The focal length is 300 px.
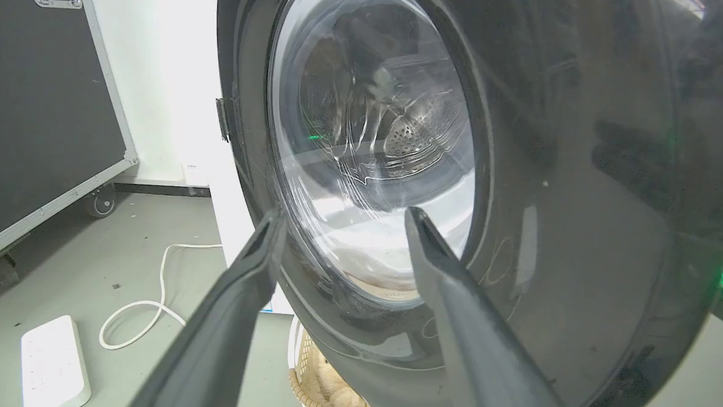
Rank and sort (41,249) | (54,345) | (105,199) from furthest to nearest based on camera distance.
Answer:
(105,199), (41,249), (54,345)

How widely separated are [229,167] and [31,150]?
2.322 ft

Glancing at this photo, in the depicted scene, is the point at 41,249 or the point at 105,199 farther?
the point at 105,199

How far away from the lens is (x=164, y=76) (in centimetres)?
94.8

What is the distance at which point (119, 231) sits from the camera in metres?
0.97

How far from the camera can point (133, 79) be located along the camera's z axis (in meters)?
0.95

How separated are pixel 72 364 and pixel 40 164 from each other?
1.866ft

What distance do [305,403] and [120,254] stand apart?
82.3 cm

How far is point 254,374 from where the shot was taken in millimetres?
574

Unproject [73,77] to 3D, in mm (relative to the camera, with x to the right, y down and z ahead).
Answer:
(-852, -374, 811)

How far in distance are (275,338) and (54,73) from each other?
94.1 cm

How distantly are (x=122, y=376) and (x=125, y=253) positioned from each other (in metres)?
0.45

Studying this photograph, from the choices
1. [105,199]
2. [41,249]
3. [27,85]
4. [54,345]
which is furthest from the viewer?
[105,199]

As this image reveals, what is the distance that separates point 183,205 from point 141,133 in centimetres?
30.2

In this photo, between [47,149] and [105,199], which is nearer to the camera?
[47,149]

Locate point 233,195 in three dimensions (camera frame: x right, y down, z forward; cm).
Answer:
(-22.6, -1.3, 51.4)

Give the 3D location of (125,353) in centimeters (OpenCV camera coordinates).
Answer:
(-50.0, 31.9, 59.9)

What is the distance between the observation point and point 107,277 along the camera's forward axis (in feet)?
2.58

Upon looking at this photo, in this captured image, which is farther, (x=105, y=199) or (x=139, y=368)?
(x=105, y=199)

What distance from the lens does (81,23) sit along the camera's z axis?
800mm

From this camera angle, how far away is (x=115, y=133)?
3.264ft

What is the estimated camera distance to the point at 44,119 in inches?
29.36

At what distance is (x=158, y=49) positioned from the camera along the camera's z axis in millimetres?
904
